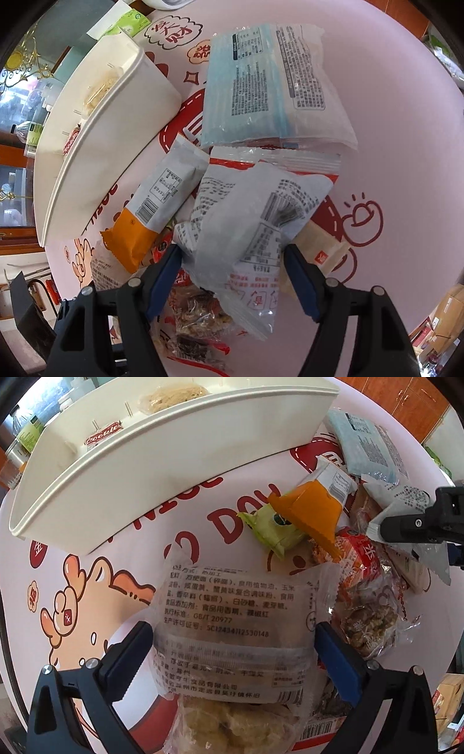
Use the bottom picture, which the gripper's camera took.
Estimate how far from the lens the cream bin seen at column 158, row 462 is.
11.0 cm.
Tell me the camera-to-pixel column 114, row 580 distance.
13.9 cm.
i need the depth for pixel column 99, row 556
14.5 cm.
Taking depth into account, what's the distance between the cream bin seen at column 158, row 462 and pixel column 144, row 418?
3.9 cm.
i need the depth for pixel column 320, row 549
12.8 cm.
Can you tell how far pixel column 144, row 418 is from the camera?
7.3 cm.
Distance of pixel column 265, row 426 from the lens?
12.6 cm.
